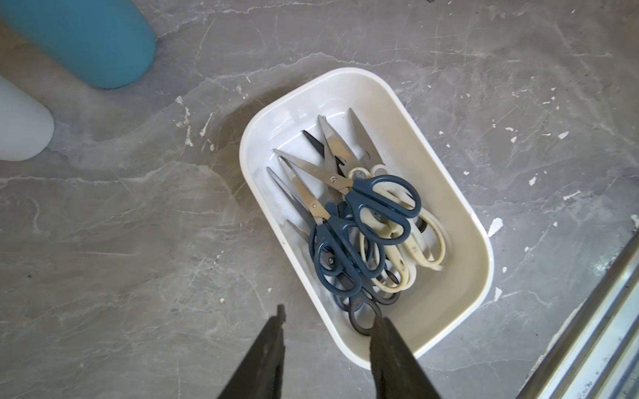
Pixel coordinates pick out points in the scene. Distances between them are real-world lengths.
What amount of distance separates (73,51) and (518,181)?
0.495 m

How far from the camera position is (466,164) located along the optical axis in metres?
0.306

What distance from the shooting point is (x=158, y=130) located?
0.292 metres

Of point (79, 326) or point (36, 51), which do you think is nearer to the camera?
point (79, 326)

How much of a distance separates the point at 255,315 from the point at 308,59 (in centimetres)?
28.7

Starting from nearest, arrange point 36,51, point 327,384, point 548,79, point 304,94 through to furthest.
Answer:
point 304,94
point 327,384
point 36,51
point 548,79

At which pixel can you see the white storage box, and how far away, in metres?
(471, 223), 0.234 metres

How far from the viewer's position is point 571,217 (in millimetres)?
304

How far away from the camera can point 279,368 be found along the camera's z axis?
91 millimetres

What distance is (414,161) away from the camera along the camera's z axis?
263mm

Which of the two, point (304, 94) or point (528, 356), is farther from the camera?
point (528, 356)

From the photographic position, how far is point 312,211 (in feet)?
0.875

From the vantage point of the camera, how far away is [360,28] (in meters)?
0.325

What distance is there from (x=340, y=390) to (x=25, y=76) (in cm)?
47.6

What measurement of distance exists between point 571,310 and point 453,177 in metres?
0.193

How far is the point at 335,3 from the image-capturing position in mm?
328

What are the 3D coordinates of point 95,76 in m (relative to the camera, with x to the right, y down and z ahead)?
(-0.238, -0.122, 0.269)

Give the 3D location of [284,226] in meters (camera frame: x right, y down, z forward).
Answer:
(-0.036, 0.026, 0.270)
